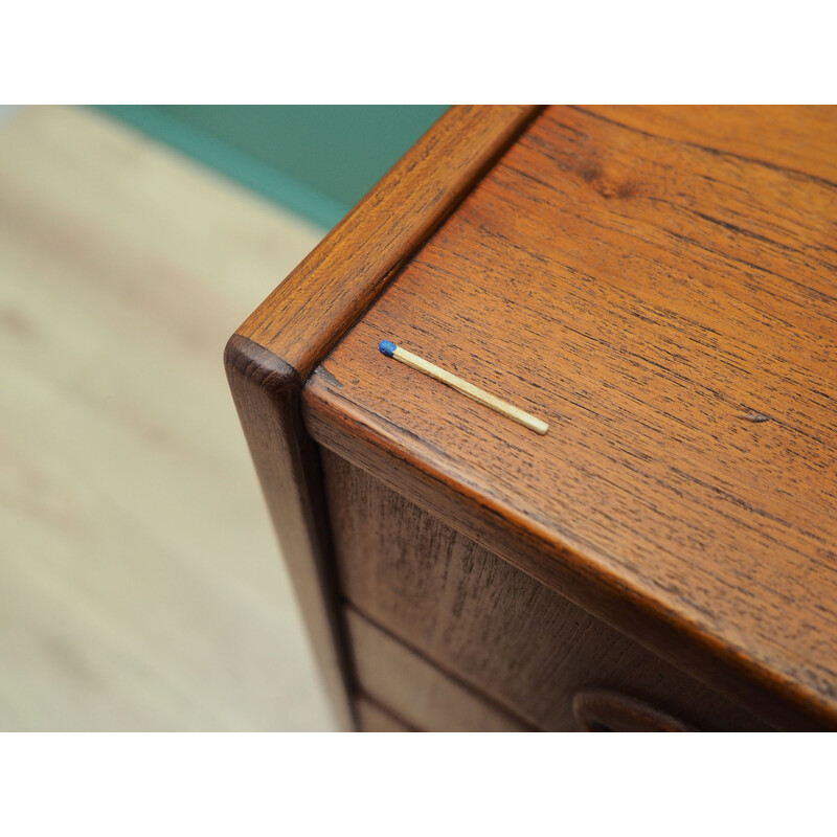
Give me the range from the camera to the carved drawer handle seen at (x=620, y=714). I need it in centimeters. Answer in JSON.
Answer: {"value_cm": 29.0}
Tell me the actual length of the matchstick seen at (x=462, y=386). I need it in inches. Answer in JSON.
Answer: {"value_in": 1.7}
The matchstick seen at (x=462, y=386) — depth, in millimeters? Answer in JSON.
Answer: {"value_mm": 260}
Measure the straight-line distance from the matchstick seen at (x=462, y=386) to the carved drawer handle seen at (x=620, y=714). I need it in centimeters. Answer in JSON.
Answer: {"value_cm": 10.0}
